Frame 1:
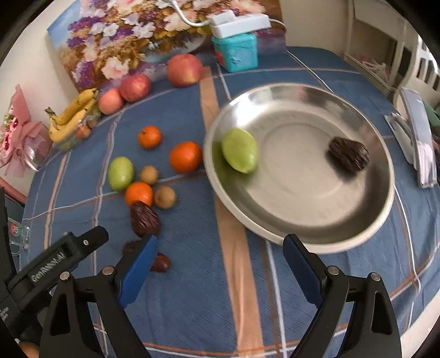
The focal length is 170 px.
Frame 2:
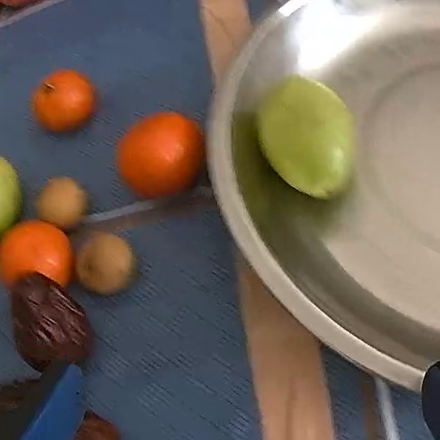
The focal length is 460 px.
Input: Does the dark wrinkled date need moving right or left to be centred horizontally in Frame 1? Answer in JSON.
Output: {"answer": "right"}
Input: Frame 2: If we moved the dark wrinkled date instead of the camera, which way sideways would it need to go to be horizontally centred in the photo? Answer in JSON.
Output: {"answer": "right"}
